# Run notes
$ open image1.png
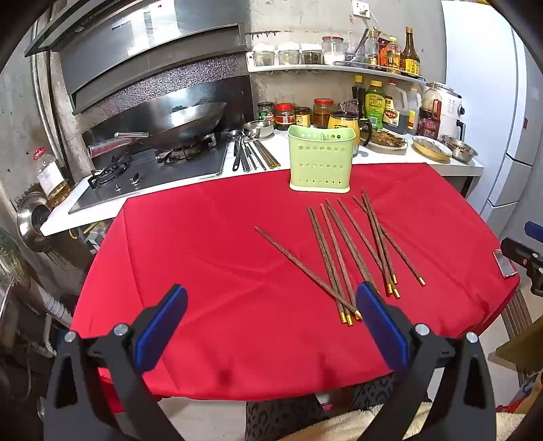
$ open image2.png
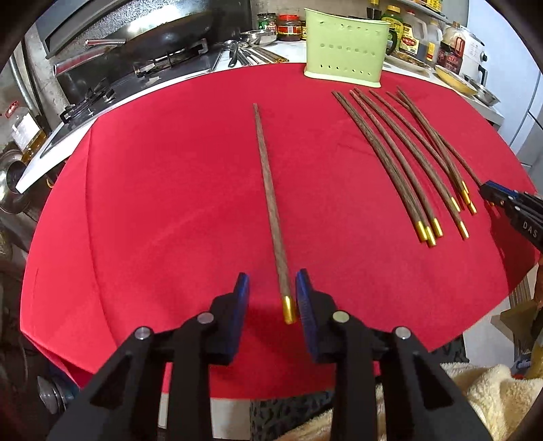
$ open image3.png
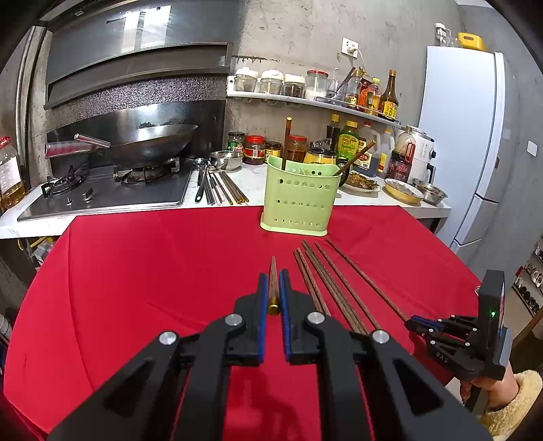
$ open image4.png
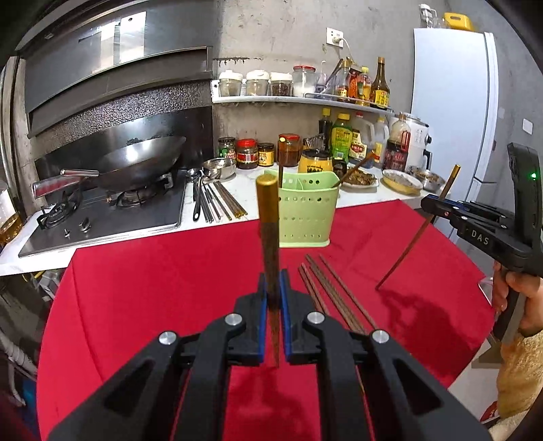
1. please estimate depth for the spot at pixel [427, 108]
754 mm
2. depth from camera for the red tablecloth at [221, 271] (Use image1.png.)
330 mm
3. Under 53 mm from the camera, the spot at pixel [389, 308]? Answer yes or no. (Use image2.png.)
no
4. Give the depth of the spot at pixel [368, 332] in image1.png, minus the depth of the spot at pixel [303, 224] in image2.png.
83 mm
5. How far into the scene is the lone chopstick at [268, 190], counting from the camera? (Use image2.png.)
164 mm
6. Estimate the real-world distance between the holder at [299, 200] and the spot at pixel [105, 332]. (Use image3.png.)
386 mm
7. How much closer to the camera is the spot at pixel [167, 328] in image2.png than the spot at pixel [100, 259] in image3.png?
165 mm
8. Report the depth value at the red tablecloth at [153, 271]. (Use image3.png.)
290 mm
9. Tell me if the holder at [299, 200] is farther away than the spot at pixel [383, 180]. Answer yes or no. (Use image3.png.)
no
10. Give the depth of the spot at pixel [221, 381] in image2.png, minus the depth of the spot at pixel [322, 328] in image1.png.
-148 mm
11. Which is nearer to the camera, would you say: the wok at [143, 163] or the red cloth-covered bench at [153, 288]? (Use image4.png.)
the red cloth-covered bench
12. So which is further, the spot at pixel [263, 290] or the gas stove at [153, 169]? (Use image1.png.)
the gas stove at [153, 169]
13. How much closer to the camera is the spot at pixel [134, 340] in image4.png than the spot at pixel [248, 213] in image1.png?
202 mm
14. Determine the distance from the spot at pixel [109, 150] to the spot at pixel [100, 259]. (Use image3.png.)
300 mm
